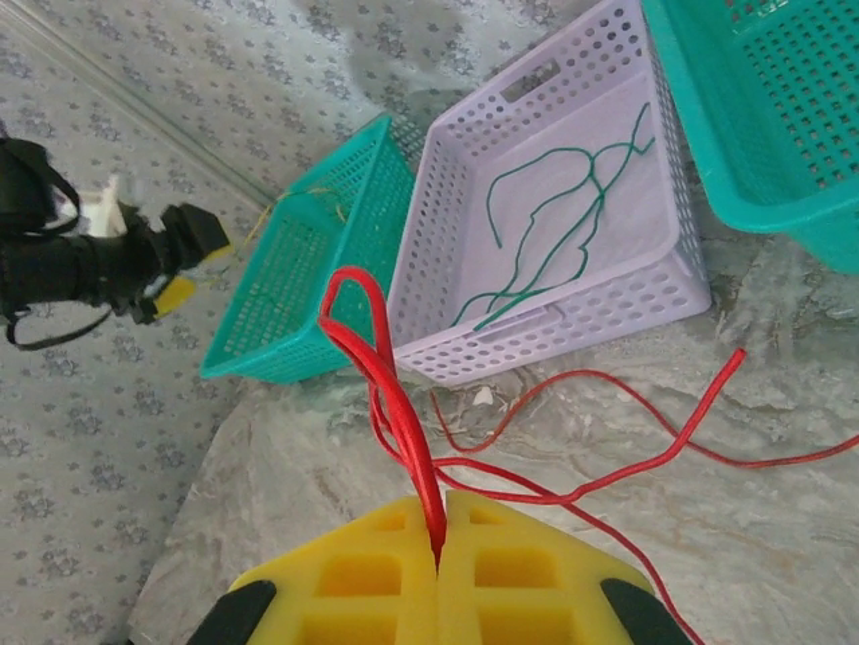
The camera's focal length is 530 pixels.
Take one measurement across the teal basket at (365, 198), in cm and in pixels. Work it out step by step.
Real size: about 35.8 cm
Edge pixels: (269, 380), (390, 122)
Size in the image = sqrt((390 - 269)^2 + (380 - 122)^2) = 285 px
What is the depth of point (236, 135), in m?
0.866
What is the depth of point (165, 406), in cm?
81.2
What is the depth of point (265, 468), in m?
0.643
